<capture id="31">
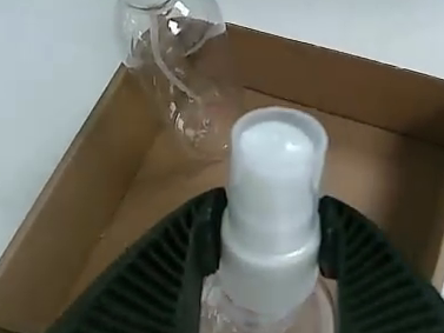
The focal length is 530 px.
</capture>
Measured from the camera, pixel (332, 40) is 11in away.
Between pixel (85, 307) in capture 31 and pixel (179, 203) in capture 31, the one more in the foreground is pixel (85, 307) in capture 31.
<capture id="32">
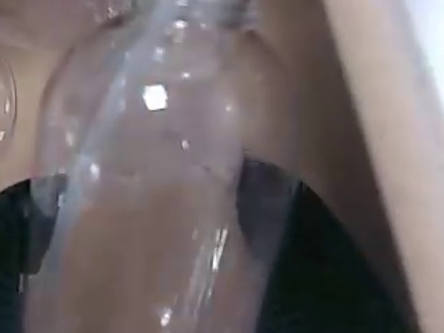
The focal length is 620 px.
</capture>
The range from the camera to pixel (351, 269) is 4in.
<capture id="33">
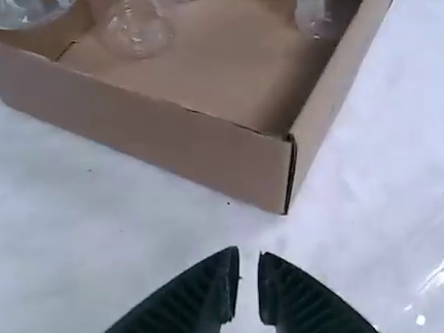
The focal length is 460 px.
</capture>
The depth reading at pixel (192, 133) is 7in.
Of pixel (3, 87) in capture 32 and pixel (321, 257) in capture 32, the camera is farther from pixel (3, 87) in capture 32.
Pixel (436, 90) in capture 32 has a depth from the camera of 5in.
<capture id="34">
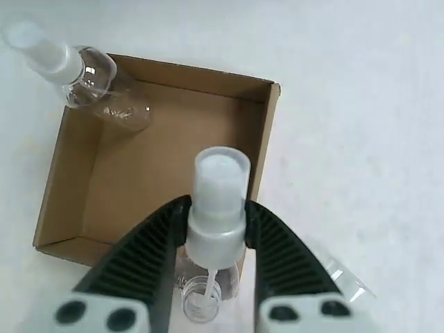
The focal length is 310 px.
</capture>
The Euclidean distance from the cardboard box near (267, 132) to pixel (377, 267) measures 6in.
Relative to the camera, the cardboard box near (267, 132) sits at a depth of 8in.
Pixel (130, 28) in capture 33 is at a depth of 11in.
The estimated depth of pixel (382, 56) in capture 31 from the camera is 11in.
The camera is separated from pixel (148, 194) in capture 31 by 10in.
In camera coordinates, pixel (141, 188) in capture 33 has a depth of 8in.
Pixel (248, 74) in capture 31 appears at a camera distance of 10in.
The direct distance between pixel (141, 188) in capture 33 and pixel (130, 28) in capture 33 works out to 4in.
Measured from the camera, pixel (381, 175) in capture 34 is 10in away.
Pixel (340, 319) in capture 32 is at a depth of 4in.
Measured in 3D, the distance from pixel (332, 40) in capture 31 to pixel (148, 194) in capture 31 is 5in.
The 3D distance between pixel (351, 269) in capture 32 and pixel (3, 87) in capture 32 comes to 5in.
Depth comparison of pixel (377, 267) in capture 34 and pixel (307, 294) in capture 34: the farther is pixel (377, 267) in capture 34.
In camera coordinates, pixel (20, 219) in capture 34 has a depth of 11in.
